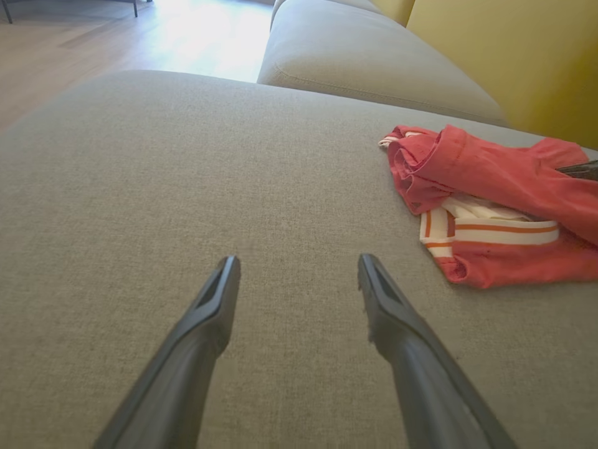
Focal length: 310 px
### What's the distance to the spot at pixel (567, 427) from the camera position in mm?
It's 162 millimeters away.

### Estimate depth: the yellow backrest at (552, 50). Answer in mm.
Close to 642 millimeters.

### What's farther from the viewpoint: the spot at pixel (479, 120) or the spot at pixel (72, 52)?
The spot at pixel (72, 52) is the farther one.

